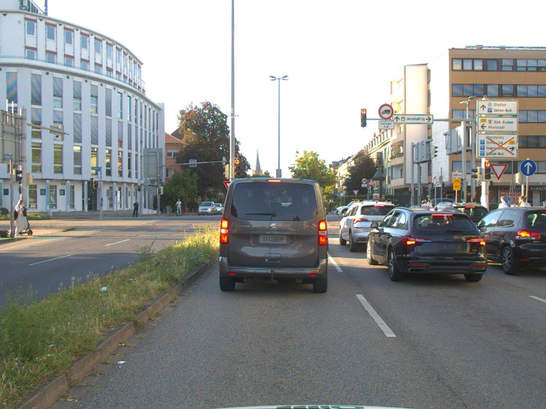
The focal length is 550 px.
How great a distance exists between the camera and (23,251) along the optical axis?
60.3 feet

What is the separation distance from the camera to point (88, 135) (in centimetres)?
6667

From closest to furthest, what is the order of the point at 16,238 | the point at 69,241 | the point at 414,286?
the point at 414,286 → the point at 69,241 → the point at 16,238

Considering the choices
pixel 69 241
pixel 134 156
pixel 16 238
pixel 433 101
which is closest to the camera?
pixel 69 241

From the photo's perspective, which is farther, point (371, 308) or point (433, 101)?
point (433, 101)

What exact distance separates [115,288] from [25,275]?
462cm

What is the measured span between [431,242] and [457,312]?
7.95 feet

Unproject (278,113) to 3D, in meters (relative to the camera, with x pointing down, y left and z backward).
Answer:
(-9.44, -0.64, -59.78)

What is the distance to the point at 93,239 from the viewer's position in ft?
76.4

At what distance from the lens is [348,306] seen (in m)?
8.10

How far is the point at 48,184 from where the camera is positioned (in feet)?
206

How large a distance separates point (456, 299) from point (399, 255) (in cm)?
188

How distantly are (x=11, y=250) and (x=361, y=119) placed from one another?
1560 centimetres

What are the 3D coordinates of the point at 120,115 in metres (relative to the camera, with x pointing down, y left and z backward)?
(-11.01, 19.75, -72.20)

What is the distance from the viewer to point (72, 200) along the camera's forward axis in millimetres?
66622

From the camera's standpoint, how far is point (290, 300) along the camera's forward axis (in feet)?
28.8

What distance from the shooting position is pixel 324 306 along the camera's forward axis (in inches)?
324

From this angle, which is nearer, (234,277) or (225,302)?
(225,302)

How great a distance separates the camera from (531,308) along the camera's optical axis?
8055 mm

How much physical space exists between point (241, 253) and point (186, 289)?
4.68 ft

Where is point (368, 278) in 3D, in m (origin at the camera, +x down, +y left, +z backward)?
(1.44, -1.93, -11.10)

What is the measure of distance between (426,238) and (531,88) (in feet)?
200
